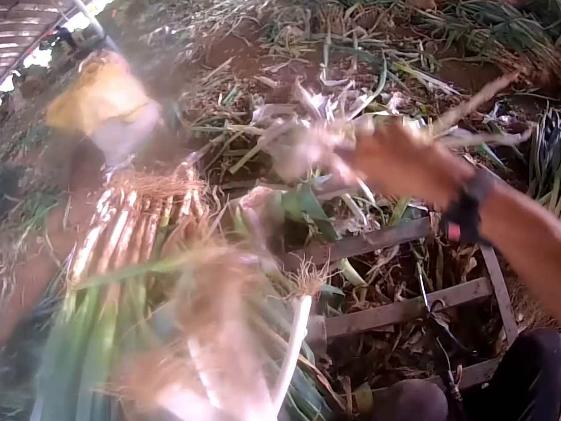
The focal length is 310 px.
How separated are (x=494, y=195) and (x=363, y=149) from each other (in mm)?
157

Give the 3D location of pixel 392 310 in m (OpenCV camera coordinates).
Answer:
(0.220, 0.185, 0.557)

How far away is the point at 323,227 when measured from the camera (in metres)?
0.790

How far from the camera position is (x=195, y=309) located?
0.544 meters

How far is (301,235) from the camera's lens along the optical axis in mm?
1030

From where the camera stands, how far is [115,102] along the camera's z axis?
1.406 m

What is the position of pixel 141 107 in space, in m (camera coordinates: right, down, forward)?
(-0.769, -0.603, 1.598)

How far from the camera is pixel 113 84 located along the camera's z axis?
1362mm

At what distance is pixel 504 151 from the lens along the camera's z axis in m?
0.919

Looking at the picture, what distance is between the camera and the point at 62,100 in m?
1.270

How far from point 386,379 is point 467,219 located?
0.589 meters

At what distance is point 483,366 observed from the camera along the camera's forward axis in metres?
0.447

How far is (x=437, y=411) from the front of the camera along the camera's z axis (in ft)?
1.004

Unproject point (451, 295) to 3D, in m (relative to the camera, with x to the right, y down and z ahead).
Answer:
(0.345, 0.158, 0.539)

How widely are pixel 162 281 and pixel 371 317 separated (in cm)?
42.5
